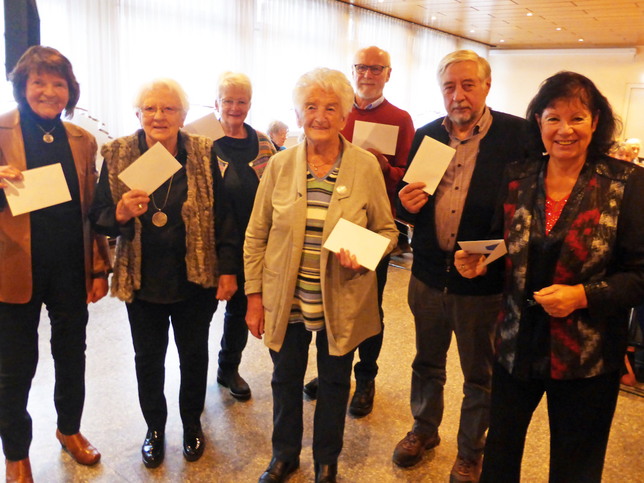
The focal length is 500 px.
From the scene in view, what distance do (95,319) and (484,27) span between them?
9596mm

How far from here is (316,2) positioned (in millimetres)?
7758

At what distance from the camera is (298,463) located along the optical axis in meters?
2.11

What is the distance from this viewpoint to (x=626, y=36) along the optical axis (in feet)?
33.8

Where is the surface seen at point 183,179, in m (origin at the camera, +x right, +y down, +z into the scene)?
(-0.53, -0.23, 1.91)

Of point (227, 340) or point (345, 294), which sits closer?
point (345, 294)

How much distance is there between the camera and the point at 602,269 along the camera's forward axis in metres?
1.34

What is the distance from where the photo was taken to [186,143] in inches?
76.4

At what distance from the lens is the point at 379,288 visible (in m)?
2.29

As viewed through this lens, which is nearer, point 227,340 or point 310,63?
point 227,340

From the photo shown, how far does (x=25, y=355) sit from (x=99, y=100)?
3.93 meters

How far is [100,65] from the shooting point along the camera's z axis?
507 cm

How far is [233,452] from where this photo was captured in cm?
222

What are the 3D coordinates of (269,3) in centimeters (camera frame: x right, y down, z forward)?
(-73, -329, 692)

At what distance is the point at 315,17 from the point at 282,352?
7.08 m

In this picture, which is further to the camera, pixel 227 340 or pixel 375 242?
pixel 227 340

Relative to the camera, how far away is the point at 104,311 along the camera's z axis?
378 centimetres

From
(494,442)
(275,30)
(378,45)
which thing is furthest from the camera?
(378,45)

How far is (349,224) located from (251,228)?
40 cm

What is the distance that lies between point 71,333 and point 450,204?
1552mm

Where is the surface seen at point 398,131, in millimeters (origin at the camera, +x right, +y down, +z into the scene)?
(373, -534, 2438)

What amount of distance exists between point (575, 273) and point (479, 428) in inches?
34.9

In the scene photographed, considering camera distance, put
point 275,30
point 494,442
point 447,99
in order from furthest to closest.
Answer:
point 275,30 > point 447,99 > point 494,442
